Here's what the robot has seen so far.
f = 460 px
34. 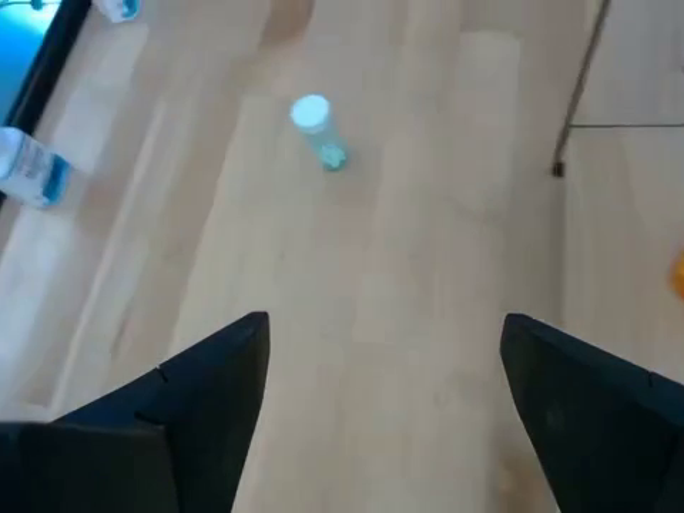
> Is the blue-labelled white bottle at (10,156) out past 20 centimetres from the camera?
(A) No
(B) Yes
B
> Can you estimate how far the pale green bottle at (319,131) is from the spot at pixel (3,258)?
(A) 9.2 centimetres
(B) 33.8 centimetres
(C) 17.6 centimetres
B
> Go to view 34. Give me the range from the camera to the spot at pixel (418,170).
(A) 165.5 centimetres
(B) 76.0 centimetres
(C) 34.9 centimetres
C
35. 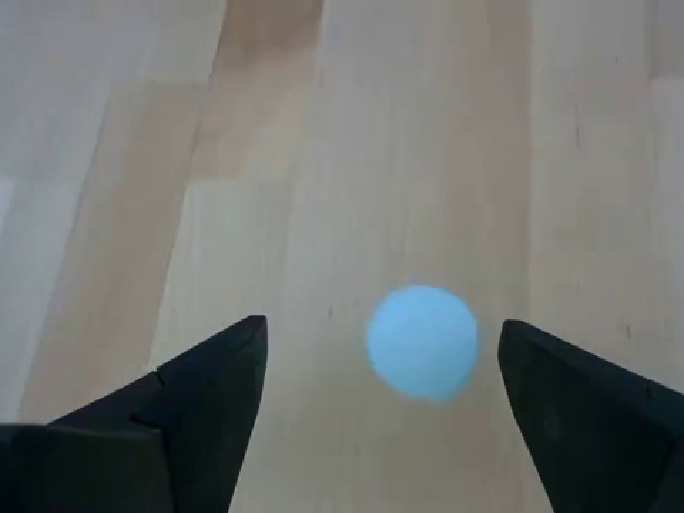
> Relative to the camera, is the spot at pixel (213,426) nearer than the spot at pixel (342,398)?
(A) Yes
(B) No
A
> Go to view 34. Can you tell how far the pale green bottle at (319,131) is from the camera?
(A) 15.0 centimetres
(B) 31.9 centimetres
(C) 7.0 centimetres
B
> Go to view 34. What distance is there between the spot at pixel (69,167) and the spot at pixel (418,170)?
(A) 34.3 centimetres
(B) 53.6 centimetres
A
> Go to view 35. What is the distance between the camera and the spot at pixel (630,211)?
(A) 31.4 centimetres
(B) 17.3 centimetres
B
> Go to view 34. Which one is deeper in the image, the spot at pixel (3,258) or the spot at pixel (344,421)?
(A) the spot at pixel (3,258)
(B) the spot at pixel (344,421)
A
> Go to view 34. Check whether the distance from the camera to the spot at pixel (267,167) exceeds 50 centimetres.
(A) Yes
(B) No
B
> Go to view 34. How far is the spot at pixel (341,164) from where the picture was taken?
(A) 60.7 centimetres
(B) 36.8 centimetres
B
